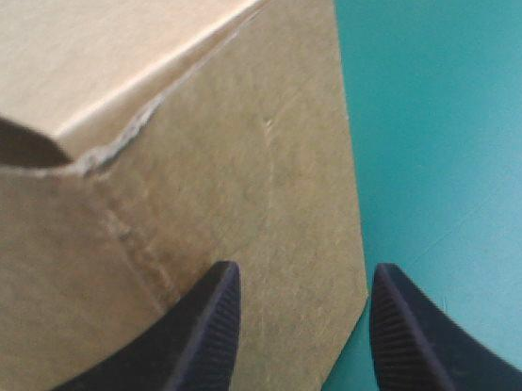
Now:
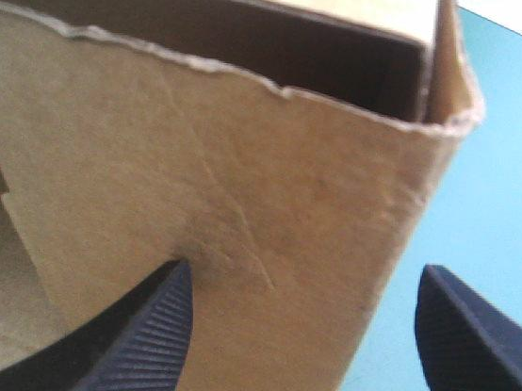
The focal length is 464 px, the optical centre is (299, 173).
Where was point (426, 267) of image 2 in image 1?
on the gripper
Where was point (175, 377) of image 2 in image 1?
on the gripper
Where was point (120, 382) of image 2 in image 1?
on the gripper
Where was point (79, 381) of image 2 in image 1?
on the gripper
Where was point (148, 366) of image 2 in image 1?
on the gripper
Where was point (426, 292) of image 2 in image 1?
on the gripper
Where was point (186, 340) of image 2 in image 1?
on the gripper
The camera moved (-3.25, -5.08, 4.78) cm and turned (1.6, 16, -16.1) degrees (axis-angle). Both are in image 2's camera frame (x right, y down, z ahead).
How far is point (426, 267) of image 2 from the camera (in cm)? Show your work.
Match in image 1: it moves with the camera, so can't triangulate
Estimated depth ~ 11.8 cm
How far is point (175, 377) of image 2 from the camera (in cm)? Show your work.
Match in image 1: it moves with the camera, so can't triangulate
Estimated depth ~ 10.9 cm
